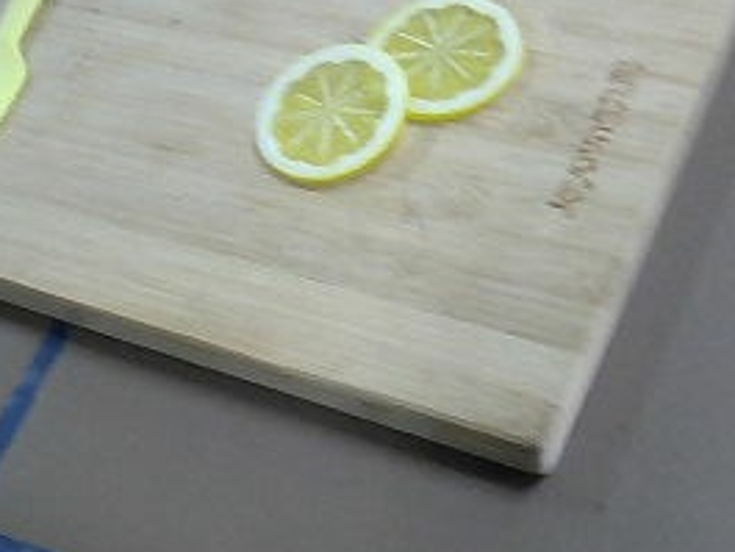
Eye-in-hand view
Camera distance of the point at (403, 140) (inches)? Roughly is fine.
approx. 18 inches

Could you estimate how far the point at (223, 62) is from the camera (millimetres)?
approx. 504 millimetres

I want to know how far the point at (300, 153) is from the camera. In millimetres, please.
approx. 463 millimetres

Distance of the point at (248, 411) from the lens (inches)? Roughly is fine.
approx. 17 inches

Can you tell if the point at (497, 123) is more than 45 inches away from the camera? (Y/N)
N

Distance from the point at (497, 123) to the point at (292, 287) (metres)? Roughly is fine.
approx. 0.09 metres

